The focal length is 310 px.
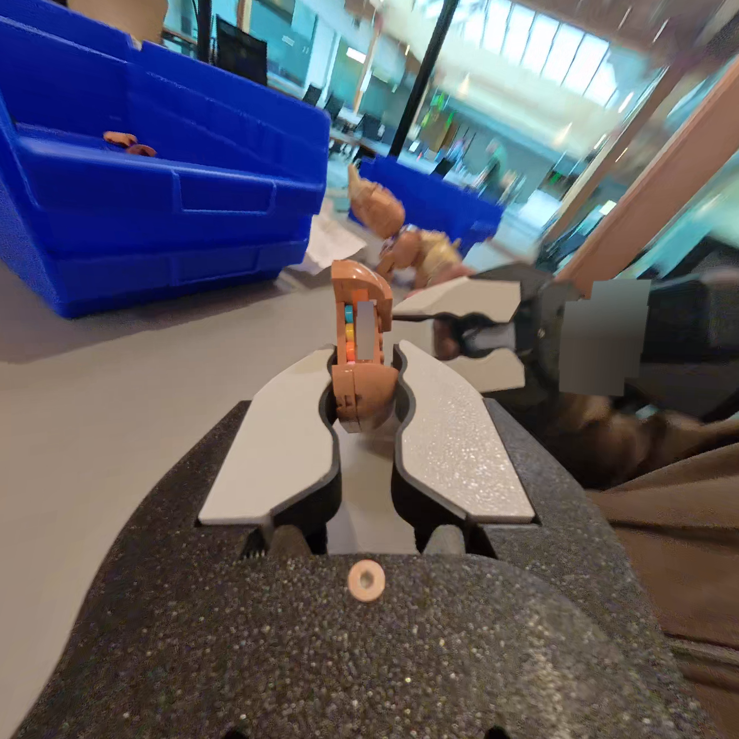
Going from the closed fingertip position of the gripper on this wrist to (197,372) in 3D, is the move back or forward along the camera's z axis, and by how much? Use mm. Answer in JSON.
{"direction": "forward", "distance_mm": 61}

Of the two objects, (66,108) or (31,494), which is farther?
(66,108)

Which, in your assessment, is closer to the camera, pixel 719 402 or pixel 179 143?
pixel 179 143

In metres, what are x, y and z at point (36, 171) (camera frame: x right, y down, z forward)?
(-0.141, -0.084, 0.131)

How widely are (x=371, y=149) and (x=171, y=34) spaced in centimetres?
380.3

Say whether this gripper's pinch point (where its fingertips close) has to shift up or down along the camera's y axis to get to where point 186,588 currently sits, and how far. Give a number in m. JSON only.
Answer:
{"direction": "down", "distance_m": 0.046}

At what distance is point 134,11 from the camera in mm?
1311

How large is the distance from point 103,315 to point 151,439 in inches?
4.24

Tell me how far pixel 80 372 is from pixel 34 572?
10.3 centimetres

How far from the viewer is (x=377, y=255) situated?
0.521 m

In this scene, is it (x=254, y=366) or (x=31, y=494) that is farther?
(x=254, y=366)

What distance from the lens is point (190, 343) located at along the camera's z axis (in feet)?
0.727

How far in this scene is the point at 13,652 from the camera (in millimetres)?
98

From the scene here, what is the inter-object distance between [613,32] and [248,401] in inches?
267.47

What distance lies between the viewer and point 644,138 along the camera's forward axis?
4689 mm

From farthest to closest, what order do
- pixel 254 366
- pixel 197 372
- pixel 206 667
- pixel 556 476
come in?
1. pixel 254 366
2. pixel 197 372
3. pixel 556 476
4. pixel 206 667

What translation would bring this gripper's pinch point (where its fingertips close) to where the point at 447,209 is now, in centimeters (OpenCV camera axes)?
(16.8, -33.3, 51.9)

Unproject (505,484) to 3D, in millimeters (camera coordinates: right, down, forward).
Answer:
(30, 26, 69)

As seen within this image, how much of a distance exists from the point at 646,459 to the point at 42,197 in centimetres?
49.1

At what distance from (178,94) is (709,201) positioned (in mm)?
5461

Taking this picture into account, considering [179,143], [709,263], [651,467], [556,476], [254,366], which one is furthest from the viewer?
[709,263]

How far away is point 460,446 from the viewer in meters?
0.078

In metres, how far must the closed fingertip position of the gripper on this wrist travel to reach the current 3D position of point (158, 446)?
0.121

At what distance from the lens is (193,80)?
0.305 m

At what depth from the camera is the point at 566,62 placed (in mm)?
4589

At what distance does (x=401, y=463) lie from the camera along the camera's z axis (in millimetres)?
74

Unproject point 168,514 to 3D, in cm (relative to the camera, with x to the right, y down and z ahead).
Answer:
(-4.1, 3.0, 6.4)
